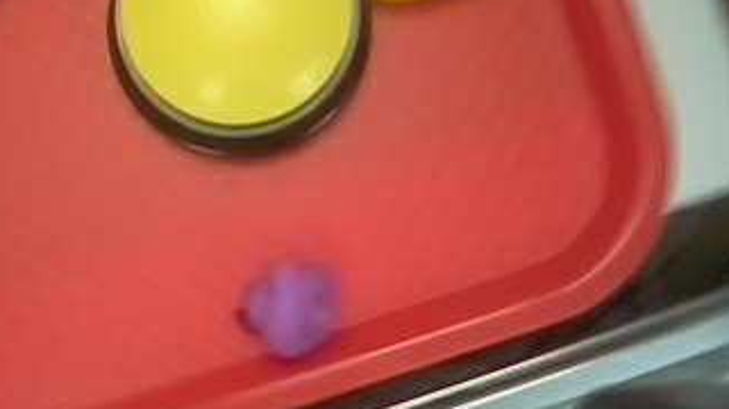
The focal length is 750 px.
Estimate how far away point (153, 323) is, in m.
0.267
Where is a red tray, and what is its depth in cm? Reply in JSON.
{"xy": [35, 335], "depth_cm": 26.9}
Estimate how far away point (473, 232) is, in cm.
26.1
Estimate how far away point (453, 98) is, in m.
0.260
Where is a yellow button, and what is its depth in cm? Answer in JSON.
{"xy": [237, 7], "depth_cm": 23.2}
